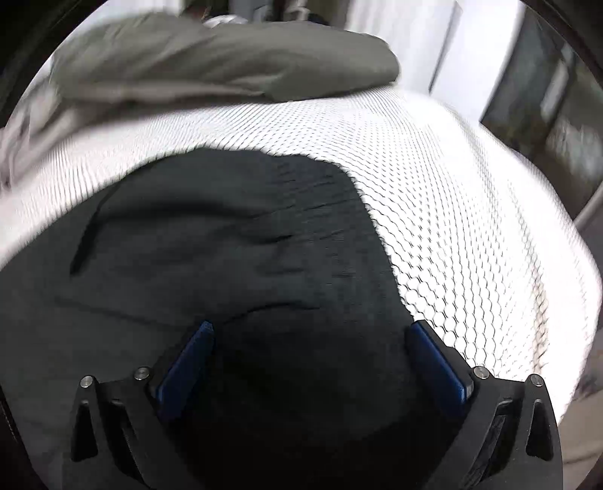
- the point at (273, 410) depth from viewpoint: 10.0 centimetres
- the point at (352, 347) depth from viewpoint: 12.6 centimetres
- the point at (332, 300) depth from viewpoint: 14.3 centimetres
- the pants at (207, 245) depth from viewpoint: 15.4 centimetres
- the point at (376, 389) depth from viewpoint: 10.8 centimetres
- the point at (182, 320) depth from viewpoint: 12.4 centimetres
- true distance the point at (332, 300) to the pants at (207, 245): 9.4 centimetres
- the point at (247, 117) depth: 32.8 centimetres
